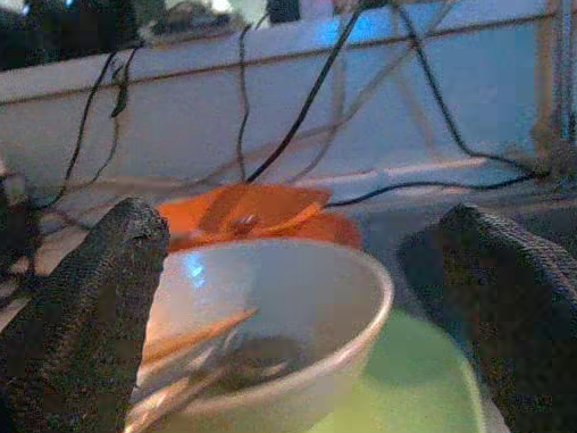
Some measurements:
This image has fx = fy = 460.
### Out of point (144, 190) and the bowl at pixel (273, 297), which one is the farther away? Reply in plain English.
Seen from the camera, of point (144, 190) and the bowl at pixel (273, 297) the further one is point (144, 190).

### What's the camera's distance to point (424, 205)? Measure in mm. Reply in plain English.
The distance from the camera to point (424, 205) is 566 mm.

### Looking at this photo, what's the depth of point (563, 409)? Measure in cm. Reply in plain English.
Relative to the camera, point (563, 409) sits at a depth of 6.5 cm.

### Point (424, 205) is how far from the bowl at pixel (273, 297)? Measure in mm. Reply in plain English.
The straight-line distance between the bowl at pixel (273, 297) and point (424, 205) is 338 mm.

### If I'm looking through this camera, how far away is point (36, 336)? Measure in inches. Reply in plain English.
In camera coordinates, point (36, 336) has a depth of 2.4 in.

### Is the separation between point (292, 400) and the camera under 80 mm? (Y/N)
N

